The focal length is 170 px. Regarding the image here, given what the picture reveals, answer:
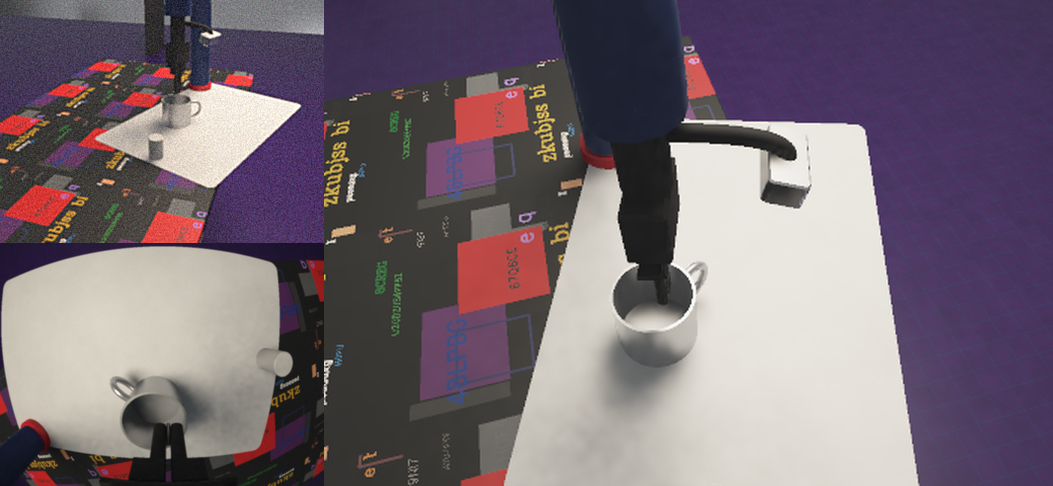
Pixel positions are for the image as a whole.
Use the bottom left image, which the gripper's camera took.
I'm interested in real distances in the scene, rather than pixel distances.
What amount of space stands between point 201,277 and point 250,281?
0.093m

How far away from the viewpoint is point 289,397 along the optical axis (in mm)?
290

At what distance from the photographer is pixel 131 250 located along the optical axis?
0.245 meters

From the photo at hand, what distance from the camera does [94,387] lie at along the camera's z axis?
28.9 cm

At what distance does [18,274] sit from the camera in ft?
2.800

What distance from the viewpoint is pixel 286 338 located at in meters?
0.268

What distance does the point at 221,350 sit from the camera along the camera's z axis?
275 millimetres

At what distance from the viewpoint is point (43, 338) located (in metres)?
0.274

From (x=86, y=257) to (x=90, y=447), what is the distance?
15.01 inches

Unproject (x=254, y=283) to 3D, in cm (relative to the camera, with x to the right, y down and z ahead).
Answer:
(16.6, -15.1, 25.1)

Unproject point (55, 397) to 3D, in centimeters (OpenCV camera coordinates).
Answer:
(-21.9, 6.4, 29.5)

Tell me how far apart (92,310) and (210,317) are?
0.658ft

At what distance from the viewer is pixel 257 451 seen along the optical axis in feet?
1.030

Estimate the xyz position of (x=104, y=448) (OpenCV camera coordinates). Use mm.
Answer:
(-123, 175, 313)

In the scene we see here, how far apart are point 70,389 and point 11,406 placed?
224mm

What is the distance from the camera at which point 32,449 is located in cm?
25.2

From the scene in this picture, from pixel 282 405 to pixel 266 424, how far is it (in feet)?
0.177

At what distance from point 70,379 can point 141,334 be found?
15.9 cm
